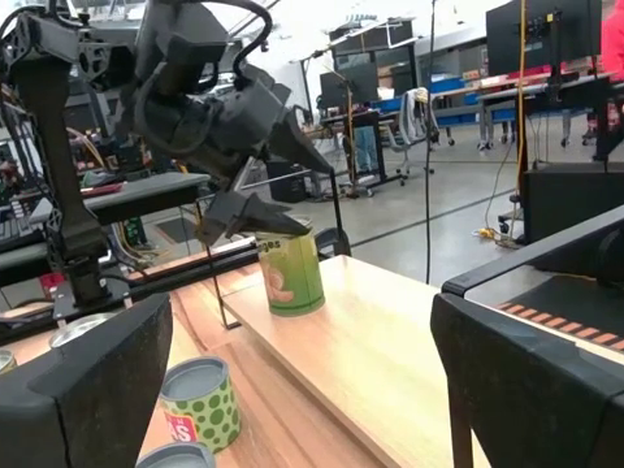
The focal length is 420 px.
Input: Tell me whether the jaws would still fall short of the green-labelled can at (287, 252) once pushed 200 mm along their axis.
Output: Yep
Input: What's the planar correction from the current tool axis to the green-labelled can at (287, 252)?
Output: Right: 10 mm, down: 123 mm
